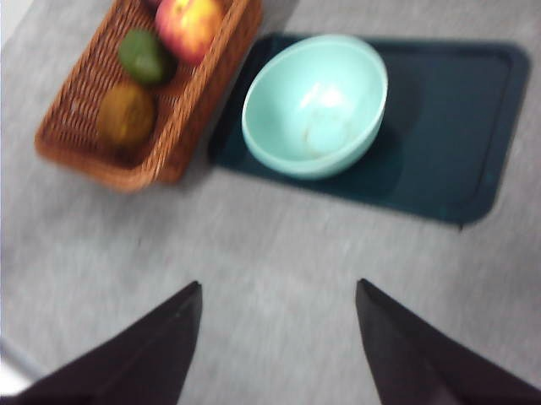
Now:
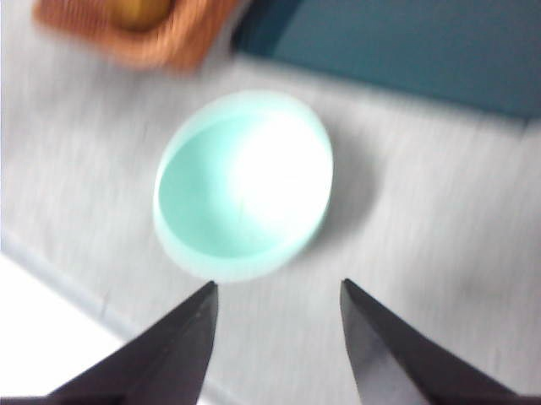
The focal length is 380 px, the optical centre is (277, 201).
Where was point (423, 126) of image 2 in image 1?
[376, 228]
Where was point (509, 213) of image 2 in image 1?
[456, 309]
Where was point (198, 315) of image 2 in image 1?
on the gripper
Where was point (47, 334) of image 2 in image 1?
out of view
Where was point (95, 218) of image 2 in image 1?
[100, 331]
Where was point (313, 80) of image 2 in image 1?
[279, 190]
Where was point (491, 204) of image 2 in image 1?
[440, 301]
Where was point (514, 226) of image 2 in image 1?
[462, 321]
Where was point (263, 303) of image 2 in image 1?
out of view
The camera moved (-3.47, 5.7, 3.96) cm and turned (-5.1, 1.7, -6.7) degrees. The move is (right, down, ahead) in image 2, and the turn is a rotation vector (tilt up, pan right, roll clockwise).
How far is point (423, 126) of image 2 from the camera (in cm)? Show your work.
Same point in image 1: (376, 228)
Lens distortion: small
With the camera's turn undone = (376, 228) rotated by (5.1, -1.7, 6.7) degrees = (362, 205)
Parallax in y = 205 − 126 = 79 px
Pixels from centre = 205 − 201 = 4 px
Depth = (focal length × move down − pixels from centre × move ahead) ÷ parallax = (380 × 5.7 − 4 × 3.96) ÷ 79 = (2166 − 15.84) ÷ 79 = 2150.16 ÷ 79 = 27.2 cm
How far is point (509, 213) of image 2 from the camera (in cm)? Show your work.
Same point in image 1: (456, 309)
Lens distortion: small
With the camera's turn undone = (456, 309) rotated by (5.1, -1.7, 6.7) degrees = (427, 291)
Parallax in x = 427 − 509 = -82 px
Pixels from centre = 427 − 277 = 150 px
Depth = (focal length × move right − pixels from centre × move ahead) ÷ parallax = (380 × (-3.47) − 150 × 3.96) ÷ (-82) = (-1318.6 − 594) ÷ (-82) = -1912.6 ÷ (-82) = 23.3 cm
